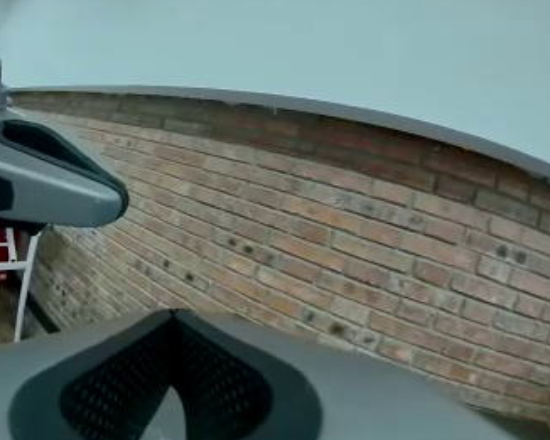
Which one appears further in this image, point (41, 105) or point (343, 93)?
point (41, 105)

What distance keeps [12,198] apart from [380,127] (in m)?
0.868

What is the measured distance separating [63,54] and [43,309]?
1.641m

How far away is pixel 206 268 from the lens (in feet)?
2.905

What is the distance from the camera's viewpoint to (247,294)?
0.852 metres

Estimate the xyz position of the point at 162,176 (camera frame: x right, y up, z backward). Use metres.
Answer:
(-0.438, 0.173, -0.935)

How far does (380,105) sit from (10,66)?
276.6 cm

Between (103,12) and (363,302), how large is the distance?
175.7cm

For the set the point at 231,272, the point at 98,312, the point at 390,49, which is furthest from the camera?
the point at 98,312

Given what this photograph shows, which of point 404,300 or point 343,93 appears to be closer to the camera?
point 343,93

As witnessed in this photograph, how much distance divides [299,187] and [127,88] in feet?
2.671

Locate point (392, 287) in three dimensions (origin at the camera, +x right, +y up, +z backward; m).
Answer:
(0.342, -0.193, -0.765)

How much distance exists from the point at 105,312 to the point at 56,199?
1.207 meters

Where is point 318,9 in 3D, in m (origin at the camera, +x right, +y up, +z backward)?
(0.181, 0.626, -0.668)

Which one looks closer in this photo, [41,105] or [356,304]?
[356,304]

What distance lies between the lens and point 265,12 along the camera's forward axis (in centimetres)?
70.1

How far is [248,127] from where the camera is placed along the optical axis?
0.860 meters

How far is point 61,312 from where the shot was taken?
1062 mm

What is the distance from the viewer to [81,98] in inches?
42.21

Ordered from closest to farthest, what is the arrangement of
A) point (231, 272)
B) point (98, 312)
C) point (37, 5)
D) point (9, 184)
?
1. point (9, 184)
2. point (231, 272)
3. point (98, 312)
4. point (37, 5)

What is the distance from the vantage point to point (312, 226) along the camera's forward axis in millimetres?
816

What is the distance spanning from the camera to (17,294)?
1136 mm

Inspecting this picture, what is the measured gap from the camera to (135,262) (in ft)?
3.128
